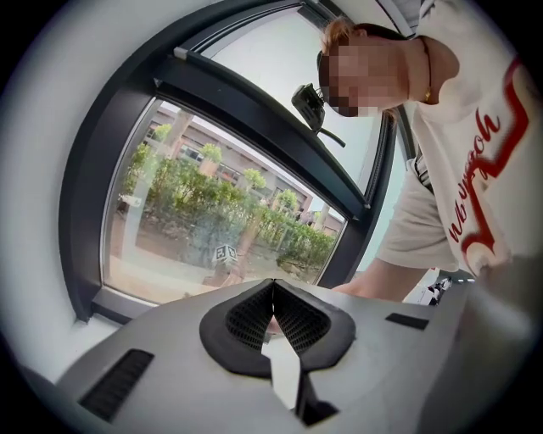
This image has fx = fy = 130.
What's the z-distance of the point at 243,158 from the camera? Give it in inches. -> About 13.7 in.
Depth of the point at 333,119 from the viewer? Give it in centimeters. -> About 40.5 cm.
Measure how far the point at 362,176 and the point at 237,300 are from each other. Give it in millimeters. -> About 721 mm.
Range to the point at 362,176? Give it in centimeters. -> About 55.5 cm.
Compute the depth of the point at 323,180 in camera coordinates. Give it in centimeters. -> About 36.9 cm.
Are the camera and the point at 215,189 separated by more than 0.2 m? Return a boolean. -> True
